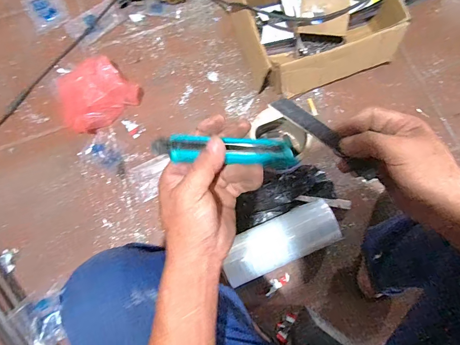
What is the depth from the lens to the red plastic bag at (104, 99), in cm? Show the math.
Opposite edges: (67, 127), (130, 80)
True size across the view ≈ 19.6 cm
Size in the image = √((130 − 67)² + (127 − 80)²) = 79 px
Focal length ≈ 310 px
Depth = focal length × true size / size in the image = 310 × 19.6 / 79 = 76.9 cm
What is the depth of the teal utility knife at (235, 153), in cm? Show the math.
Opposite edges: (152, 149), (298, 155)
True size across the view ≈ 15.1 cm
Size in the image = √((298 − 152)² + (155 − 149)²) = 146 px
Depth = focal length × true size / size in the image = 310 × 15.1 / 146 = 32.1 cm
